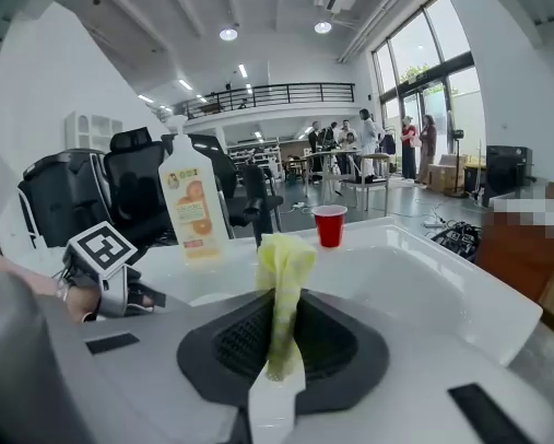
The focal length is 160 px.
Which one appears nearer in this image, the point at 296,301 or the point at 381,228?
the point at 296,301

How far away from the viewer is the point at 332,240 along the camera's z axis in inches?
13.01

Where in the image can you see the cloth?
(283, 278)

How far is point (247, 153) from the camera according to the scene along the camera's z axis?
5.55m

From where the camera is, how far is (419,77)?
229.1 cm

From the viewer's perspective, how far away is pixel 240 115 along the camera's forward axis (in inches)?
193.64

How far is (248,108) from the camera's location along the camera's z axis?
4.81 m

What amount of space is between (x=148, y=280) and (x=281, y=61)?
6.78m

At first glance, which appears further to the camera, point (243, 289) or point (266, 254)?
point (243, 289)

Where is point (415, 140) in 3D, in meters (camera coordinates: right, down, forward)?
(3.343, -1.933, 2.907)

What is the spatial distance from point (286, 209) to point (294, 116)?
438.6 centimetres

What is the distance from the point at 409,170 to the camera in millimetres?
3362

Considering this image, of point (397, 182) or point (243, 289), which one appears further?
point (397, 182)

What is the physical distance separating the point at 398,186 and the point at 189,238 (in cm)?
400.5

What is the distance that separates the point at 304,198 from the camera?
289.3 centimetres

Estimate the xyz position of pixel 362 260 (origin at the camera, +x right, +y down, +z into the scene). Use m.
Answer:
(0.173, 0.082, 0.310)

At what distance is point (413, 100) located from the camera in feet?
9.19

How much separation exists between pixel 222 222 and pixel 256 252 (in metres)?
0.10
